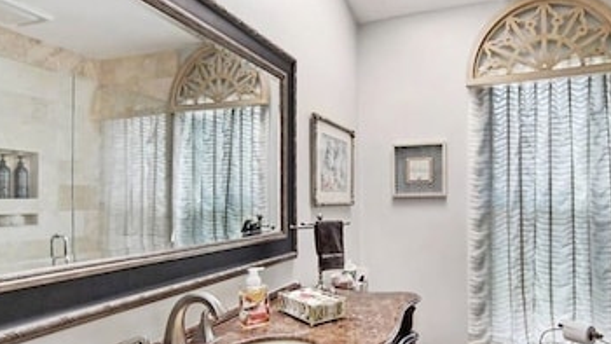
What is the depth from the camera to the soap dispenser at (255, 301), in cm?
121.3
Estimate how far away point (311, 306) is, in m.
1.281
